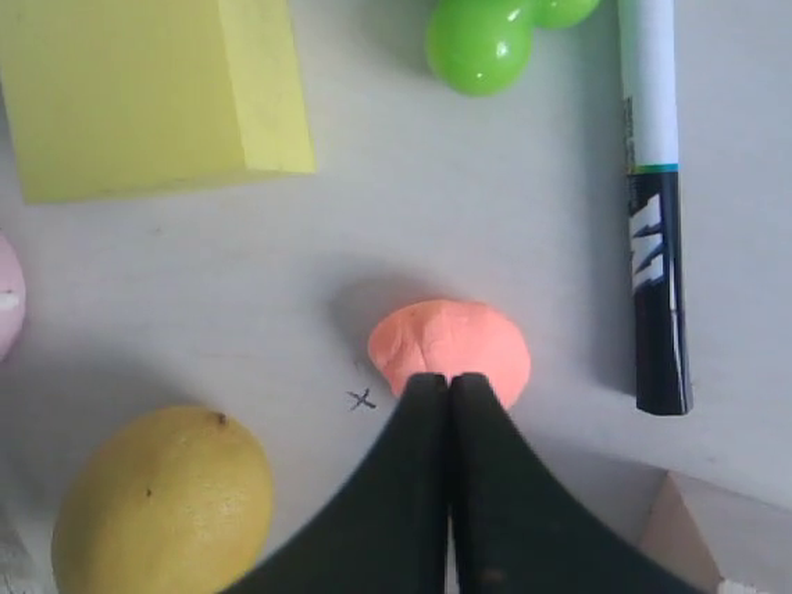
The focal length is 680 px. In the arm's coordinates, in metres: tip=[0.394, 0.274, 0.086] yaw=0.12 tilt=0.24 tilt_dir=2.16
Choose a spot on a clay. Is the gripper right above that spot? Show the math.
Clay: at (450, 340)
Spot straight below the gripper: (476, 303)
Gap right in the image ≈ -0.006 m
Gap up in the image ≈ -0.010 m
Image right, in the arm's axes = (cos(yaw), sin(yaw)) = (cos(0.12), sin(0.12)) = (0.993, 0.120)
Image up, in the arm's axes = (-sin(yaw), cos(yaw)) = (-0.120, 0.993)
Move = gap right × image right + gap up × image up = -0.006 × (0.993, 0.120) + (-0.010) × (-0.120, 0.993) = (-0.005, -0.011) m
Target = tip + move = (0.394, 0.274) + (-0.005, -0.011) = (0.389, 0.263) m
Length of the move = √((-0.005)² + (-0.011)²) = 0.012 m
Lined up (within 0.02 m)? 0.012 < 0.02, so yes
